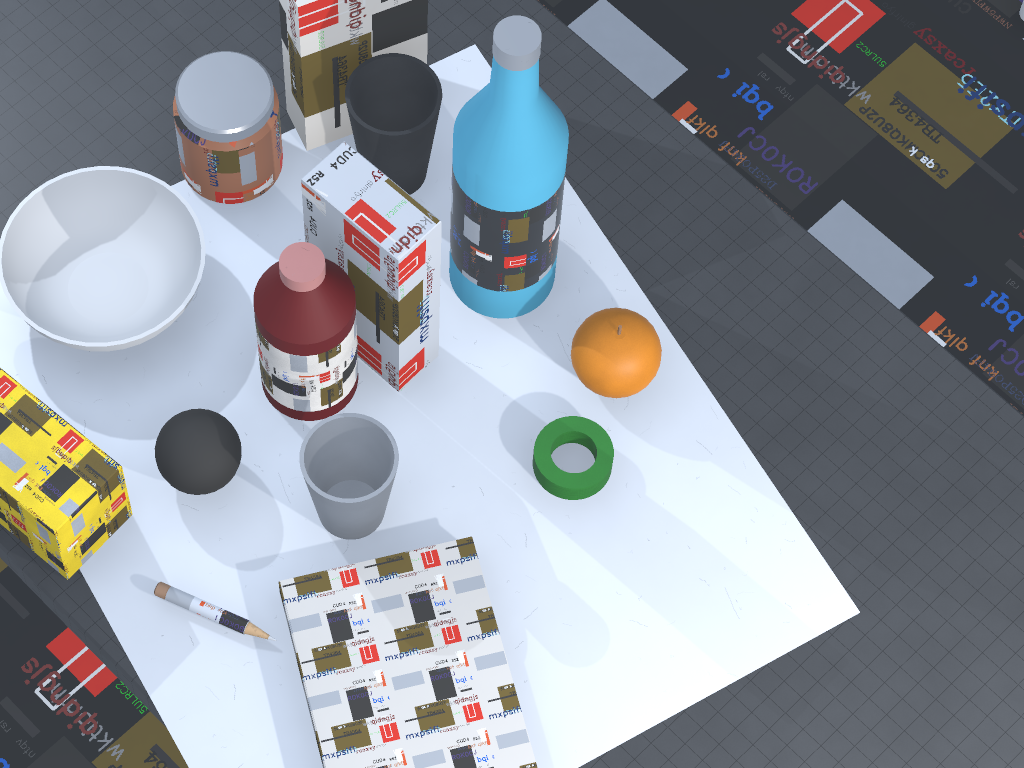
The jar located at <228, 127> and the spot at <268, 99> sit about four centimetres from each other.
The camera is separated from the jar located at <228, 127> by one hundred eighty-nine centimetres.
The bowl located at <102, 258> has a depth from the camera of one hundred ninety-five centimetres.
